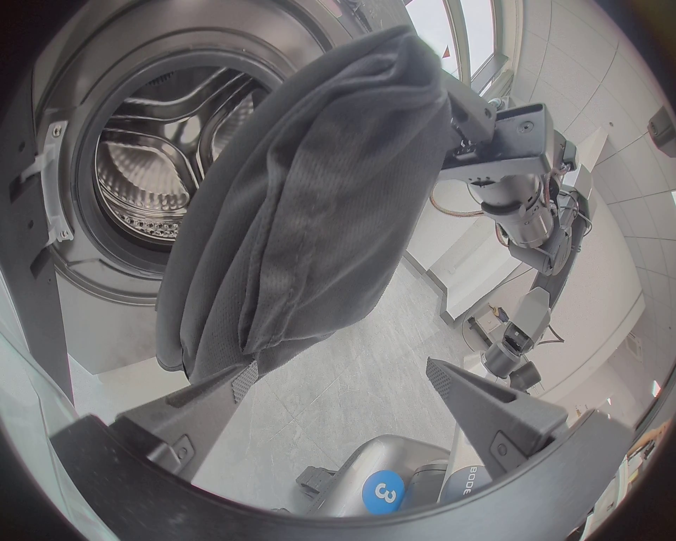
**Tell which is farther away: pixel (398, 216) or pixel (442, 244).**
Pixel (442, 244)

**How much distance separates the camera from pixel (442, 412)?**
75.4 cm

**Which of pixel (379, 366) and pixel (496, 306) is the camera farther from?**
Pixel (496, 306)

